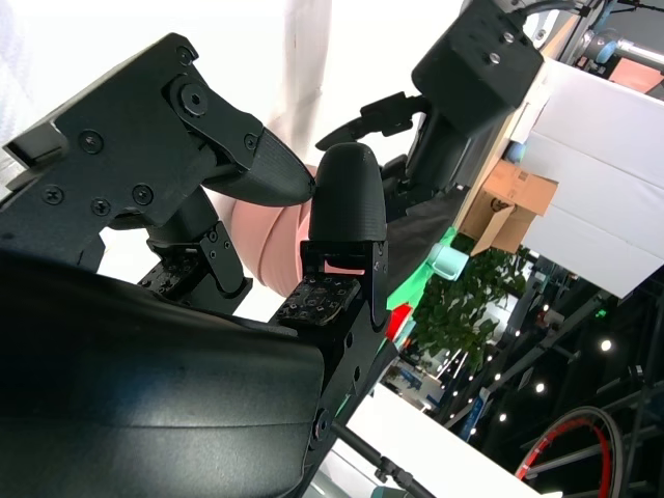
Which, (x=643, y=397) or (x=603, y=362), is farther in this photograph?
(x=603, y=362)

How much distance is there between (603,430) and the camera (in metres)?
3.79

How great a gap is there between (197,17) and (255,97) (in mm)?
86

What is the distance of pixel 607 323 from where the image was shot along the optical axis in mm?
4538

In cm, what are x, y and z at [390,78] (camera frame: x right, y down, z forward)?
(7.2, -22.6, 53.0)

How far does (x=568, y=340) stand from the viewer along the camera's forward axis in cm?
479.9

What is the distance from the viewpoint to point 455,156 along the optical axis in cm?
29.9

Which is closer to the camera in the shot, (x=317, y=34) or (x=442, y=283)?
(x=317, y=34)

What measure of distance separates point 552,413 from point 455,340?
175.0cm

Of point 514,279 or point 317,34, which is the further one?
point 514,279

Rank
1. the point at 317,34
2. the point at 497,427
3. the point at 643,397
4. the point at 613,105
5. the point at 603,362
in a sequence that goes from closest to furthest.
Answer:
the point at 317,34 < the point at 613,105 < the point at 643,397 < the point at 603,362 < the point at 497,427

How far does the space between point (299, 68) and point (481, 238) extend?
6.144 ft

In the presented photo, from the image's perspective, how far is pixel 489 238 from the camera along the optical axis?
2.08 metres

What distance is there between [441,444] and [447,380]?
3324mm

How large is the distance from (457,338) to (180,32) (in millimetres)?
4317

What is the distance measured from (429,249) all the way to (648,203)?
1575 millimetres

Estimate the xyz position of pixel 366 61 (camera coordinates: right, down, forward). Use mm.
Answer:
(35, -208, 445)

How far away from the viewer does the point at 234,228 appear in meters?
0.37

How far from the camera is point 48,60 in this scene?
17.6 cm

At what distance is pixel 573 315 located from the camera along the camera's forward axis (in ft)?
15.34

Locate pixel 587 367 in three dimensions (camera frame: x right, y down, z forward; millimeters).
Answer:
(2827, 1297, 4530)

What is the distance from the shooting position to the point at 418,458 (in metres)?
1.97

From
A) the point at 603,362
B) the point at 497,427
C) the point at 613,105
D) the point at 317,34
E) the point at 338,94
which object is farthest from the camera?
the point at 497,427
